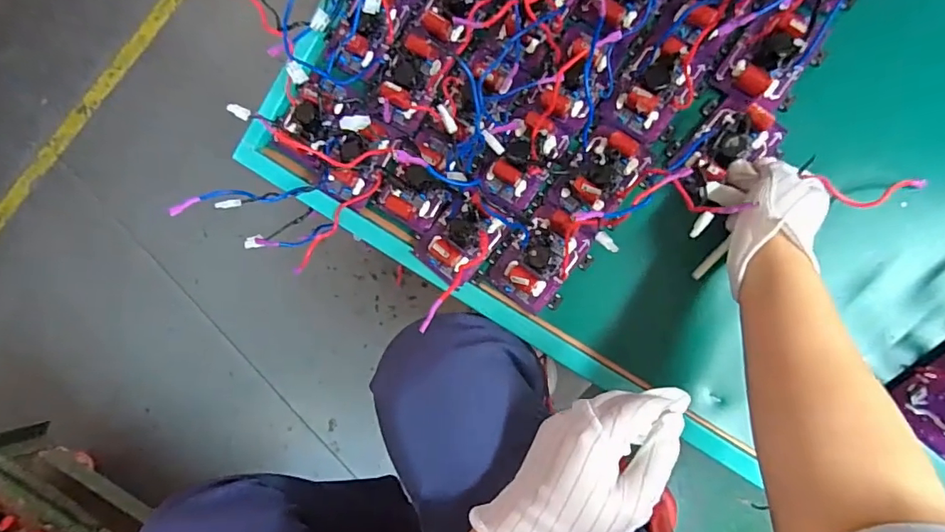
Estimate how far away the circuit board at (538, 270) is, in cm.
50.4
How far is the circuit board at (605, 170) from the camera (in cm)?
49.5
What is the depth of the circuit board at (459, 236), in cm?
51.5
